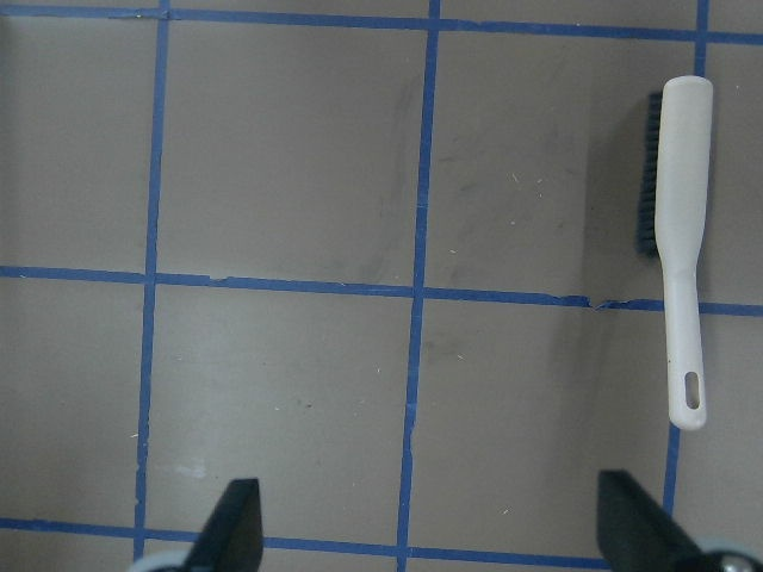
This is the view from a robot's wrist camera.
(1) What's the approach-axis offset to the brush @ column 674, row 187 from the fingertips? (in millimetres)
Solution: 291
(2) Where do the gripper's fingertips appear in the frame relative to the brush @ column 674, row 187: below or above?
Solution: Below
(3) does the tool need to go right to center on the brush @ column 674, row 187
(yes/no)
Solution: Yes
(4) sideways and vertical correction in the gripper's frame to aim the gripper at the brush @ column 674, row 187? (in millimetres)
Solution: right: 214 / up: 108
